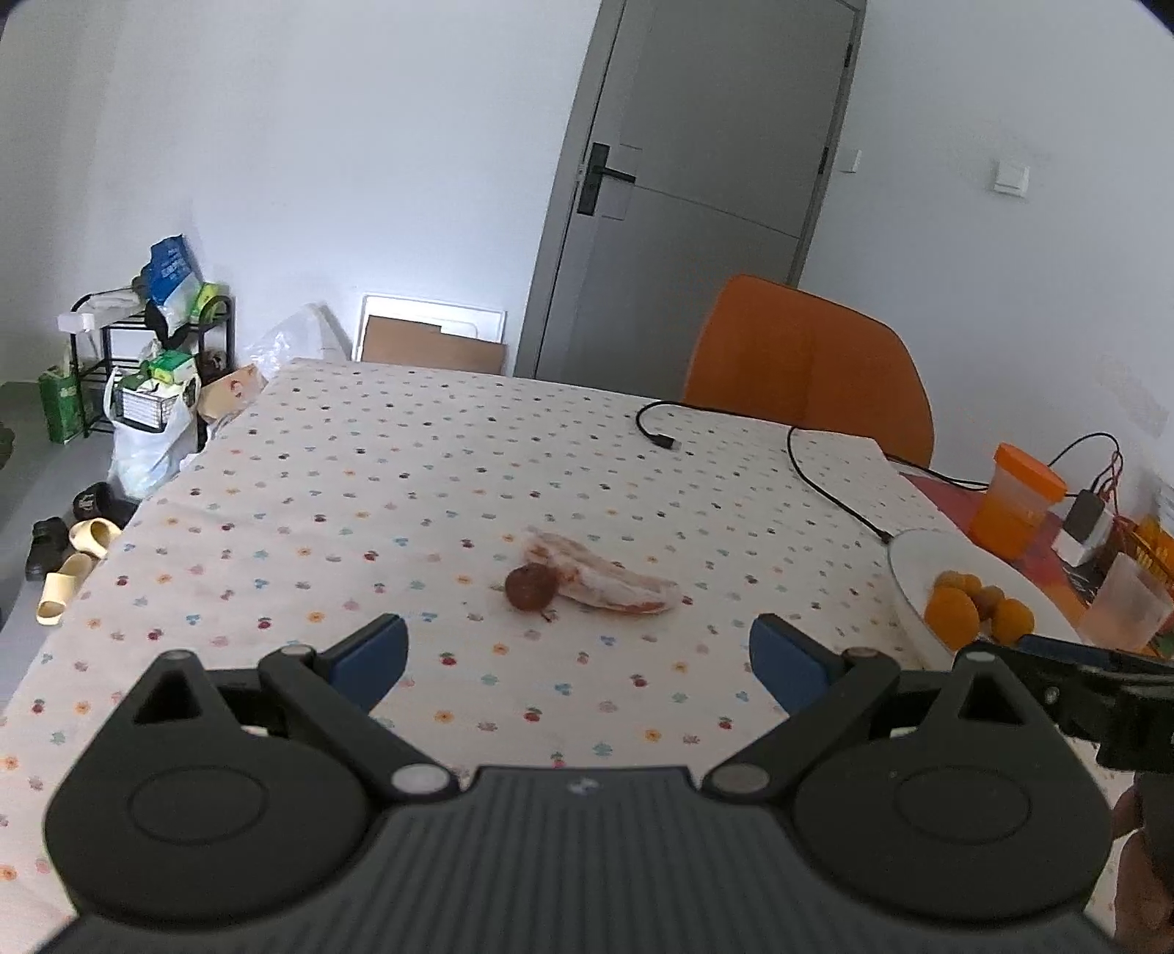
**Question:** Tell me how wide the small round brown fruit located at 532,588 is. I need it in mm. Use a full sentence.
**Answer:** The small round brown fruit located at 532,588 measures 26 mm across.

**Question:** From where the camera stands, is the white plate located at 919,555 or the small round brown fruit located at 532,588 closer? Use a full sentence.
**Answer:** Of the small round brown fruit located at 532,588 and the white plate located at 919,555, the one nearer the lens is the small round brown fruit.

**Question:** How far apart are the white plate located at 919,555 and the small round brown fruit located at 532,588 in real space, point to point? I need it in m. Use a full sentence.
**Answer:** A string stretched from the white plate located at 919,555 to the small round brown fruit located at 532,588 would measure 0.300 m.

